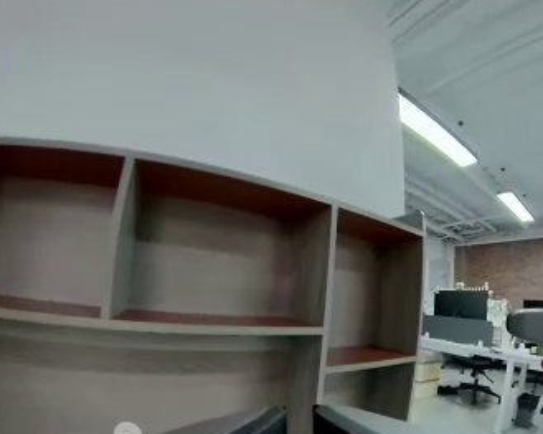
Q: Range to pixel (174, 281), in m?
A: 0.407 metres
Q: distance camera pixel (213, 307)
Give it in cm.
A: 42.0 centimetres
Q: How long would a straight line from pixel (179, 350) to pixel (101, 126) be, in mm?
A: 425 millimetres
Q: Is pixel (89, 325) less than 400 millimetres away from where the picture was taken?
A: yes
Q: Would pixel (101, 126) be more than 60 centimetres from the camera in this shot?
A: no
